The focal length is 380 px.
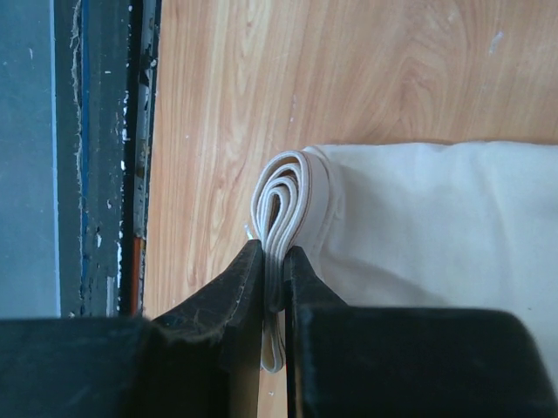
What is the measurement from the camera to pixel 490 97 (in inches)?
4.93

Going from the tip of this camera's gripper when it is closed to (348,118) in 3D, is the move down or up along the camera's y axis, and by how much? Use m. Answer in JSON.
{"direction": "up", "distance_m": 0.056}

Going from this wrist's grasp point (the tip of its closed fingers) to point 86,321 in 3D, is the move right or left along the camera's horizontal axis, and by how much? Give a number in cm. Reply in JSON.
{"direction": "left", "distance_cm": 1.7}

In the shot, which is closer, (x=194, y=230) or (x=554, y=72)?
(x=554, y=72)

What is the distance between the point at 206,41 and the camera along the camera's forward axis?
0.700 feet

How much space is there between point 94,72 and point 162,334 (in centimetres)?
31.5

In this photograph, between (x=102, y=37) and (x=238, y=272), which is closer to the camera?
(x=238, y=272)

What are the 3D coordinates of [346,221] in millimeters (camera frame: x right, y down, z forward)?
(29, 5, 160)

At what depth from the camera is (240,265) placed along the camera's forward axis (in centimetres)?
11.5

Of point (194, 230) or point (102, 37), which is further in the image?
point (102, 37)

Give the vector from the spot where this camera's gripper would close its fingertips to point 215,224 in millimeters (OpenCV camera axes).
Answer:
(-37, -8, 80)

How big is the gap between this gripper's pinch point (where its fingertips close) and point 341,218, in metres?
0.03

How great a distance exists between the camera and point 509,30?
119 millimetres

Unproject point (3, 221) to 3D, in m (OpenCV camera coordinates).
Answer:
(-0.378, 0.017, 0.520)

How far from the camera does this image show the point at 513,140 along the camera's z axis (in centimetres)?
12.2

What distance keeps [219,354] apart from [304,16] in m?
0.15

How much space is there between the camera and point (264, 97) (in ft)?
0.63

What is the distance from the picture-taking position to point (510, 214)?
0.12m

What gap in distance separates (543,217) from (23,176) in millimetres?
497

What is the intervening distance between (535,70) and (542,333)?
0.09 m

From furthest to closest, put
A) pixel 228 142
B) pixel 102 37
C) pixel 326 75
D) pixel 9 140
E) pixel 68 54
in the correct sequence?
pixel 9 140, pixel 68 54, pixel 102 37, pixel 228 142, pixel 326 75

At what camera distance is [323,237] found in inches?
6.00

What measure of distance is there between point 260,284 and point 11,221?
1.653 ft

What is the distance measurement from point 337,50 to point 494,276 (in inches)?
4.34

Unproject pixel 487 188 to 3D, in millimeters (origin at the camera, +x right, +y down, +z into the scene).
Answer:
(71, -7, 125)

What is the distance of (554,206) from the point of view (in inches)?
4.47

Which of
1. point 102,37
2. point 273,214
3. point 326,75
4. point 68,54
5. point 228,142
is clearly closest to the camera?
point 273,214
